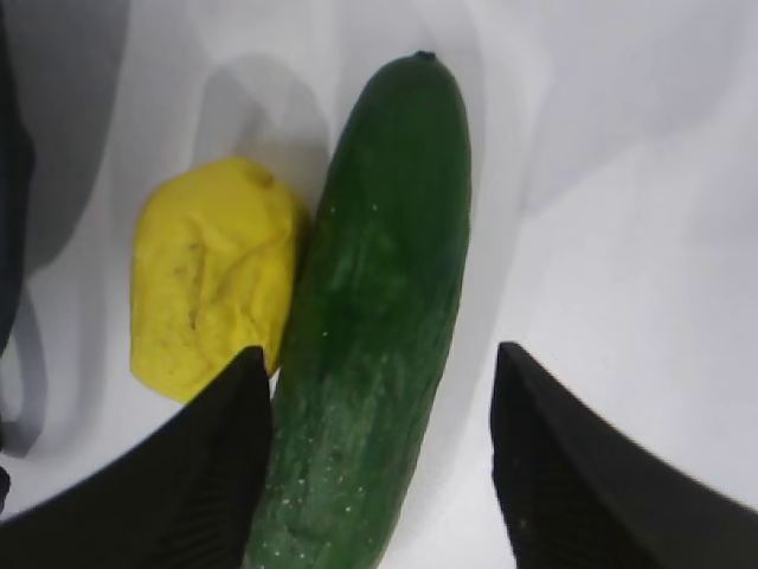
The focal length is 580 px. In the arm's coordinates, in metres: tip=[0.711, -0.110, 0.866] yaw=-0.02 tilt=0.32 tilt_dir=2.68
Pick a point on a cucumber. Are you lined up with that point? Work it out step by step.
Cucumber: at (377, 295)
Going straight down, the gripper lands at: (412, 320)
Offset right in the picture ≈ -0.009 m
Offset up in the picture ≈ 0.007 m
Picture right, in the arm's axes = (cos(yaw), sin(yaw)) = (cos(-0.02), sin(-0.02)) = (1.000, -0.020)
Picture up, in the arm's axes = (-sin(yaw), cos(yaw)) = (0.020, 1.000)
Move = offset right × picture right + offset up × picture up = -0.009 × (1.000, -0.020) + 0.007 × (0.020, 1.000) = (-0.009, 0.007) m
New position = tip + move = (0.711, -0.110) + (-0.009, 0.007) = (0.702, -0.103) m
Length of the move = √((-0.009)² + 0.007²) = 0.011 m
Lined up (within 0.02 m)? 0.011 < 0.02, so yes
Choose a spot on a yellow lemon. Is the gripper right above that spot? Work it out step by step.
Yellow lemon: at (222, 228)
Going straight down, the gripper lands at: (412, 320)
Offset right in the picture ≈ -0.055 m
Offset up in the picture ≈ 0.021 m
Picture right, in the arm's axes = (cos(yaw), sin(yaw)) = (cos(-0.02), sin(-0.02)) = (1.000, -0.020)
Picture up, in the arm's axes = (-sin(yaw), cos(yaw)) = (0.020, 1.000)
Move = offset right × picture right + offset up × picture up = -0.055 × (1.000, -0.020) + 0.021 × (0.020, 1.000) = (-0.055, 0.022) m
New position = tip + move = (0.711, -0.110) + (-0.055, 0.022) = (0.656, -0.088) m
Length of the move = √((-0.055)² + 0.022²) = 0.059 m
Lined up (within 0.02 m)? 0.059 ≥ 0.02, so no
